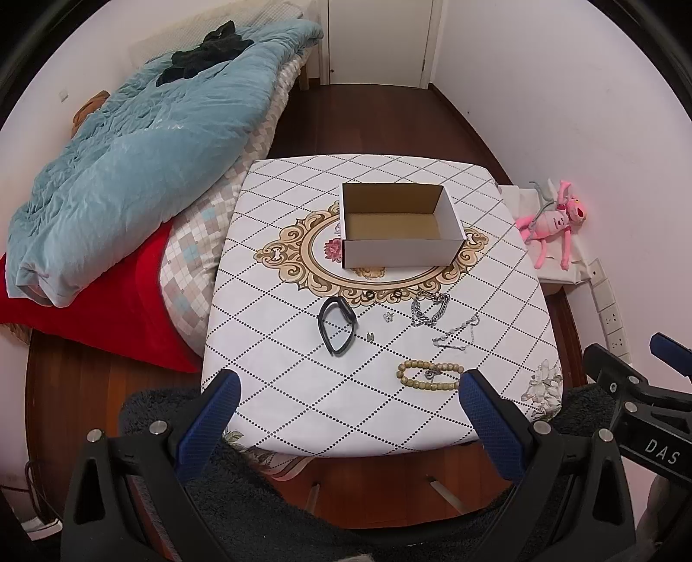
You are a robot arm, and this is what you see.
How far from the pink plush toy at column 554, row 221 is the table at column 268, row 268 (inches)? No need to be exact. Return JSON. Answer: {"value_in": 37}
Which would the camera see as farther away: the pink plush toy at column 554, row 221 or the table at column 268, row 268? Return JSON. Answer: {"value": "pink plush toy"}
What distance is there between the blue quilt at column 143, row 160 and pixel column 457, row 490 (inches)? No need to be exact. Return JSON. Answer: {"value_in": 44}
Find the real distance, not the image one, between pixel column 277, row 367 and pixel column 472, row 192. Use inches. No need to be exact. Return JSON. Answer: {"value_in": 20}
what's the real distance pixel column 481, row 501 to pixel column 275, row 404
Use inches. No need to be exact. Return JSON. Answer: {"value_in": 31}
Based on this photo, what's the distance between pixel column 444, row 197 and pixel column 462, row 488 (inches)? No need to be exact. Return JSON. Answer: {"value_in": 32}
